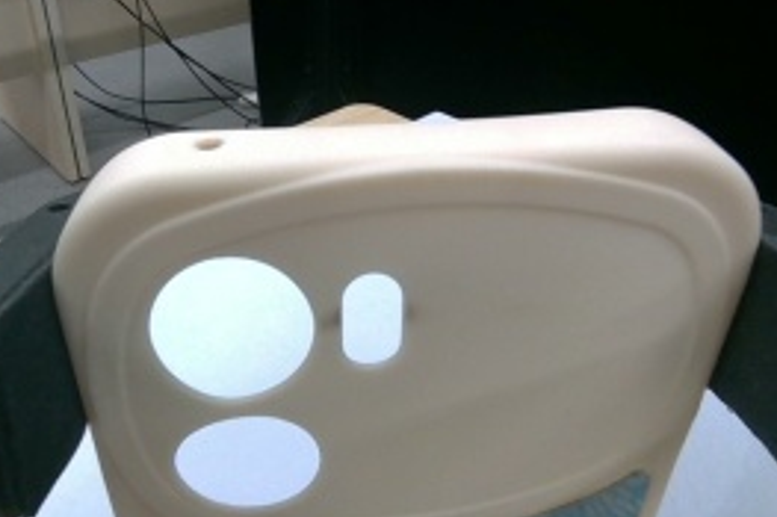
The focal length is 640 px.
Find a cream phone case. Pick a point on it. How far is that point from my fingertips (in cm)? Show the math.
Where the fingertips would meet: at (398, 213), depth ≈ 11.4 cm
Cream phone case: at (485, 258), depth ≈ 7.5 cm
Ahead = object depth - fingertip depth = 7.5 - 11.4 = -3.9 cm
Right of the fingertips ≈ 0.7 cm
Down from the fingertips ≈ 0.3 cm
Straight-line distance = √(ahead² + right² + down²) = √((-3.9)² + 0.7² + 0.3²) = 4.0 cm
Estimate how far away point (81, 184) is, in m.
1.723
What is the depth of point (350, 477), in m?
0.085
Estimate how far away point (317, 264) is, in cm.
7.3
